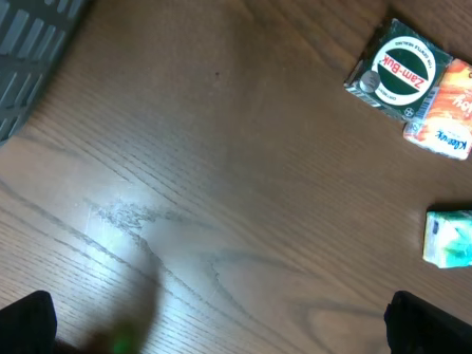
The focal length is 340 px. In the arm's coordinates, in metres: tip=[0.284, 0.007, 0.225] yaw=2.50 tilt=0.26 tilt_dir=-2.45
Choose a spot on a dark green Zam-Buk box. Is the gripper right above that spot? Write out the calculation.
Dark green Zam-Buk box: at (397, 73)
Spot straight below the gripper: (201, 176)
Error right in the image: about 0.164 m
Error up in the image: about 0.093 m
Image right, in the arm's axes = (cos(yaw), sin(yaw)) = (cos(2.50), sin(2.50)) = (-0.801, 0.598)
Image up, in the arm's axes = (-sin(yaw), cos(yaw)) = (-0.598, -0.801)
Move = error right * image right + error up * image up = 0.164 * (-0.801, 0.598) + 0.093 * (-0.598, -0.801) = (-0.187, 0.024) m
Goal = tip + move = (0.284, 0.007) + (-0.187, 0.024) = (0.097, 0.031) m
Distance to move = sqrt((-0.187)^2 + 0.024^2) = 0.189 m
Lined up (within 0.02 m)? 0.189 >= 0.02, so no
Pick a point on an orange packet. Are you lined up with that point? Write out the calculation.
Orange packet: at (446, 128)
Spot straight below the gripper: (201, 176)
Error right in the image: about 0.210 m
Error up in the image: about 0.047 m
Image right, in the arm's axes = (cos(yaw), sin(yaw)) = (cos(2.50), sin(2.50)) = (-0.801, 0.598)
Image up, in the arm's axes = (-sin(yaw), cos(yaw)) = (-0.598, -0.801)
Move = error right * image right + error up * image up = 0.210 * (-0.801, 0.598) + 0.047 * (-0.598, -0.801) = (-0.196, 0.088) m
Goal = tip + move = (0.284, 0.007) + (-0.196, 0.088) = (0.088, 0.095) m
Distance to move = sqrt((-0.196)^2 + 0.088^2) = 0.215 m
Lined up (within 0.02 m)? 0.215 >= 0.02, so no
